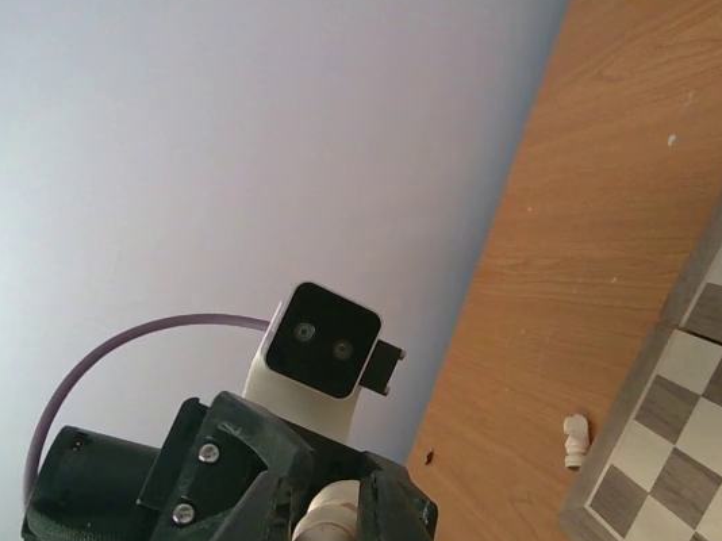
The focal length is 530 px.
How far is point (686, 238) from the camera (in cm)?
34.2
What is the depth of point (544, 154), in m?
0.539
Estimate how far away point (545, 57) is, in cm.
65.2
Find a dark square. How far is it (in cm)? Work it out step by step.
Position in the image: (687, 484)
Opposite edges: (671, 510), (699, 464)
Size in the image = sqrt((699 - 671)**2 + (510 - 464)**2) = 54 px
Physical size ~ 2.8 cm
Depth = focal length * physical size / size in the image = 530 * 2.8 / 54 = 27.5 cm
